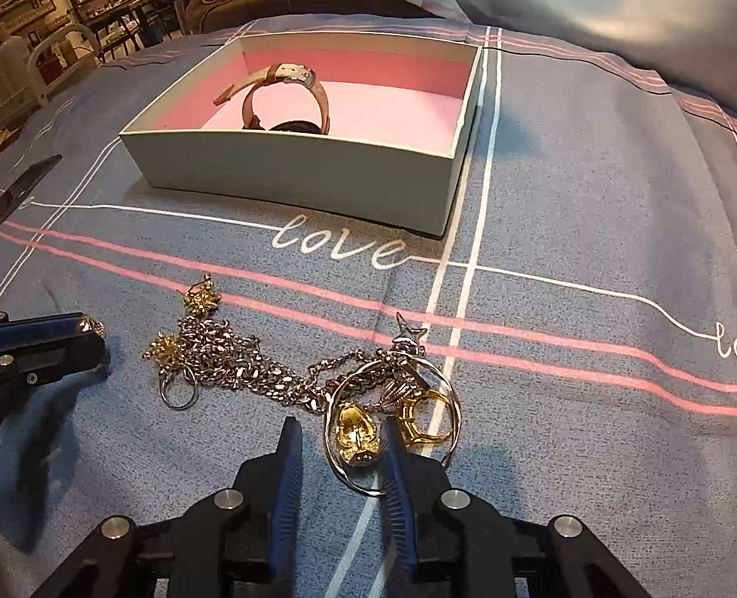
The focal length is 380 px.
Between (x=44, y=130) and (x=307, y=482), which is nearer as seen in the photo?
(x=307, y=482)

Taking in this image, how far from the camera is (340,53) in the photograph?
25.4 centimetres

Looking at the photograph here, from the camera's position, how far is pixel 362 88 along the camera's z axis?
27.0 cm

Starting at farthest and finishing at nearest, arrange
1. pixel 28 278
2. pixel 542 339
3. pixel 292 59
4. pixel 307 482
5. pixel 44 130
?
pixel 44 130 → pixel 292 59 → pixel 28 278 → pixel 542 339 → pixel 307 482

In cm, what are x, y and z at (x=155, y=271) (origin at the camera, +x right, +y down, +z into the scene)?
(-11.5, -1.7, 18.3)

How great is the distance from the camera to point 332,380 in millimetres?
148

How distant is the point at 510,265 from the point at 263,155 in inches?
5.20

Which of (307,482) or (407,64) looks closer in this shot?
(307,482)

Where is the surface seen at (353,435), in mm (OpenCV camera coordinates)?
(-5, 50, 134)

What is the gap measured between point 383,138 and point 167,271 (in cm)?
15.6

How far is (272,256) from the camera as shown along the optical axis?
181 mm

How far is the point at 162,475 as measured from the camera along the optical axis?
122 mm

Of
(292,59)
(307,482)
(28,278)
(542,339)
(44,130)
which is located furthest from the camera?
(44,130)

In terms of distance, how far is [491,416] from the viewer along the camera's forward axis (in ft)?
0.448

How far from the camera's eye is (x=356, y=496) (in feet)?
0.397

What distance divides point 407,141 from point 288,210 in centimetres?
9.3

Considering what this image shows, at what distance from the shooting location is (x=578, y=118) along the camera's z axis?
24.2cm

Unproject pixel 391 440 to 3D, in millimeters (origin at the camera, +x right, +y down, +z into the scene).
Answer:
(7, 42, 106)

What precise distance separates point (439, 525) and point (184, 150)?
0.701 ft

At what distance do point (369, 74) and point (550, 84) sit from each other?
161 millimetres

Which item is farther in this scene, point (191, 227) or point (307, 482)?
point (191, 227)

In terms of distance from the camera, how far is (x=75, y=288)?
0.183 m
